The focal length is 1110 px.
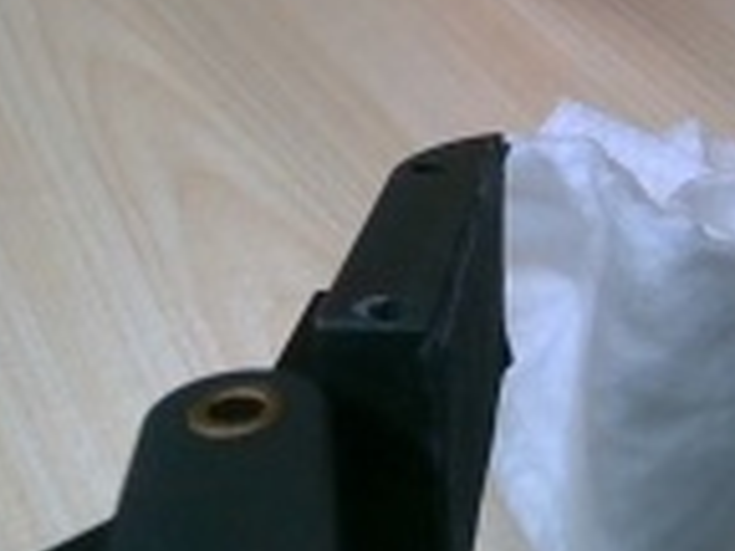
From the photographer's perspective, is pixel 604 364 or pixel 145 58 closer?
pixel 604 364

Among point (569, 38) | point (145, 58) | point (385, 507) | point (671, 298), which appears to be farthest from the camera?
point (145, 58)

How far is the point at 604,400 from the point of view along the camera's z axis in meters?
0.125

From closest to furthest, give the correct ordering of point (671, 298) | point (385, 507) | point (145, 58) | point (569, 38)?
point (385, 507), point (671, 298), point (569, 38), point (145, 58)

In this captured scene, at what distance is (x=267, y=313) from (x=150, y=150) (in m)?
0.049

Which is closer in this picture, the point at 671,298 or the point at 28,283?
the point at 671,298

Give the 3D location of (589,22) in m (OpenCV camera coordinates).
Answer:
(0.042, -0.048, 0.207)

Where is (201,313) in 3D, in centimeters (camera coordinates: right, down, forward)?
(-2.8, 0.6, 20.7)

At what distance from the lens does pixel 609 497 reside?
0.421 ft

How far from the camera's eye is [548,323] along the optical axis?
5.89 inches

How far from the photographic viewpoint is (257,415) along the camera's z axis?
0.241 feet

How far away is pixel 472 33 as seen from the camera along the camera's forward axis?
0.708ft

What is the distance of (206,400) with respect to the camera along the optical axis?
74mm

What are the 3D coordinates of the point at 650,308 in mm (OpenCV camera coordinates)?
(30, 4, 117)

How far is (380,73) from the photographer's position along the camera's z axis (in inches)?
8.61

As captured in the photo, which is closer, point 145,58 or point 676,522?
point 676,522

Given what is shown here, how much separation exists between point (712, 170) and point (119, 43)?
5.42 inches

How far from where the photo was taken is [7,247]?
23.0 cm

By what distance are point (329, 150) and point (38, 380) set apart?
6.4 cm

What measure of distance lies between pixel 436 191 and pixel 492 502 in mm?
87

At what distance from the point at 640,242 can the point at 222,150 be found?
12.3cm

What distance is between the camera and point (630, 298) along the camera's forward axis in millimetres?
115
